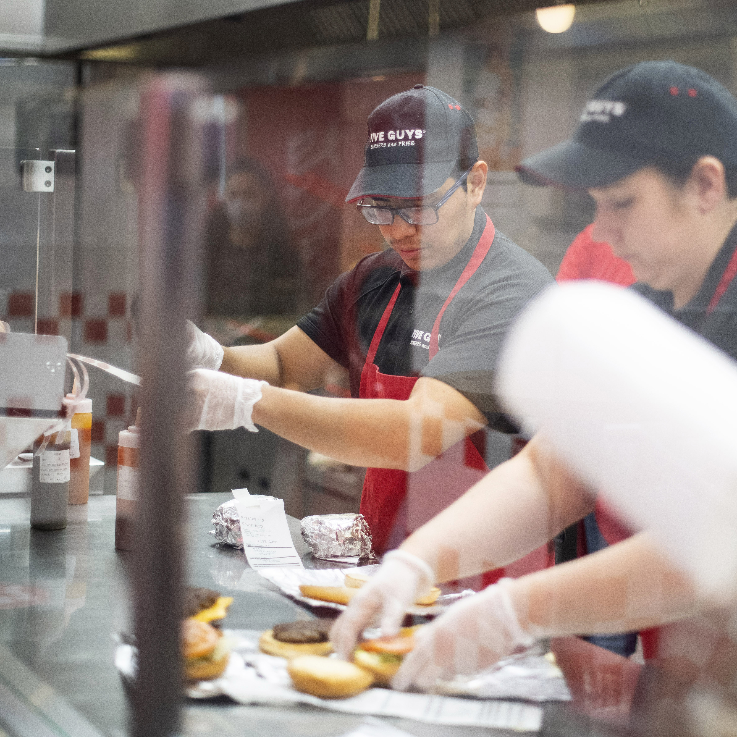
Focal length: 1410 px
What's the camera's distance to the navy blue baseball cap at (649, 128), in feet? Reply in plain English. The navy blue baseball cap at (649, 128) appears at a camera distance of 5.3 feet.
distance the white paper liner at (336, 578) and the white latex glove at (465, 639)
Give it in feet. Reply in plain English. The estimated distance from the white latex glove at (465, 639) to the white paper liner at (336, 578) is 1.1 feet.
Is the camera closer to the white latex glove at (465, 639) than to the man wearing glasses at (397, 328)? yes
distance the navy blue baseball cap at (649, 128) and pixel (393, 465)
Give it in feet. Reply in plain English. The 3D distance between the navy blue baseball cap at (649, 128) and pixel (393, 465) comes to 2.1 feet.
how far away is the white paper liner at (336, 578) from the camera in this shot
Give it in feet. Reply in plain English. The estimated depth of the white paper liner at (336, 578) from the camera is 6.2 feet.
Work out how far pixel (639, 142) is from the camera's viewpoint. Give it in feet. Reply in plain English. The depth of pixel (639, 142) is 5.3 feet.
farther from camera: pixel (2, 299) than pixel (393, 465)? yes
